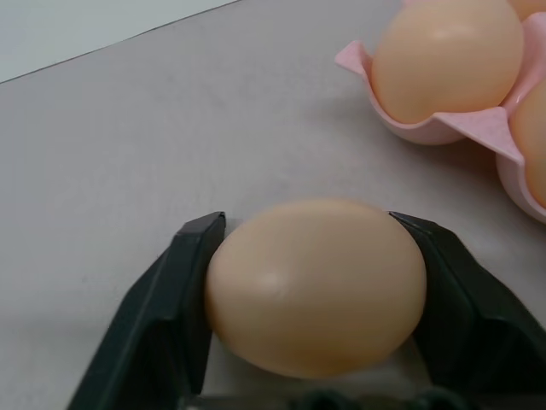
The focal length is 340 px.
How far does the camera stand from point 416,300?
6.7 cm

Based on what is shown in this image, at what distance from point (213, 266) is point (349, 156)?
0.063 meters

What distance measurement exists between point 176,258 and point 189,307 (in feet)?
0.042

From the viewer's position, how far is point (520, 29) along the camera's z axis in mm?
81

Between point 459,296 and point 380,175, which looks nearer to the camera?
point 459,296

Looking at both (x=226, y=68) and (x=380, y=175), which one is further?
(x=226, y=68)

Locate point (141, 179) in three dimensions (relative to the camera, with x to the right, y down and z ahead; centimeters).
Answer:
(-4.6, -1.0, 11.6)

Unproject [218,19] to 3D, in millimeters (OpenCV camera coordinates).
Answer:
(-26, -89, 157)

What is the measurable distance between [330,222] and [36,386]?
0.082m

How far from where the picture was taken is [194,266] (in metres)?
0.071

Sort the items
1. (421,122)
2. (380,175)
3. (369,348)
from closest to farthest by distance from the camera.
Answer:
(369,348)
(421,122)
(380,175)

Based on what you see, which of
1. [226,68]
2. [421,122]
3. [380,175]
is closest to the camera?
[421,122]

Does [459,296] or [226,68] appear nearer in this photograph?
[459,296]

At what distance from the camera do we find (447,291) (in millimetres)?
68

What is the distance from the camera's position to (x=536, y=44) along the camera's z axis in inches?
3.24

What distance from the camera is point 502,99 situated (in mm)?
82

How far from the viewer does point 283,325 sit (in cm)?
6.3

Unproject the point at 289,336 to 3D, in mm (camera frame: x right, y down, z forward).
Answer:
(3, 24, 63)

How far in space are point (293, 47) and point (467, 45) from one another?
0.082m

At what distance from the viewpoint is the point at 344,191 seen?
106mm

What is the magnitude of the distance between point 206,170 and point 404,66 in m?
0.068

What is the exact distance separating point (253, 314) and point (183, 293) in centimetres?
1.4

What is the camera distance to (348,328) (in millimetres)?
62
